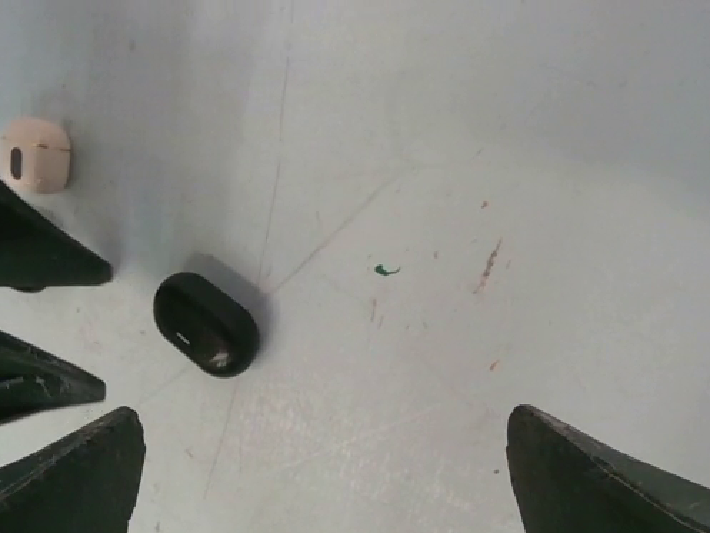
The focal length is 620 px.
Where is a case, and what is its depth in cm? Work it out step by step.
Position in the image: (205, 323)
Endpoints: (182, 352), (227, 296)
Size in the image = √((227 - 182)² + (352 - 296)²) = 72 px
Actual size ≈ 3.7 cm
Distance = focal length · actual size / size in the image = 620 · 3.7 / 72 = 31.9 cm
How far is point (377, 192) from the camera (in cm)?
27.3
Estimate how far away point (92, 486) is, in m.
0.117
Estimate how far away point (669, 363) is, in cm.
21.8
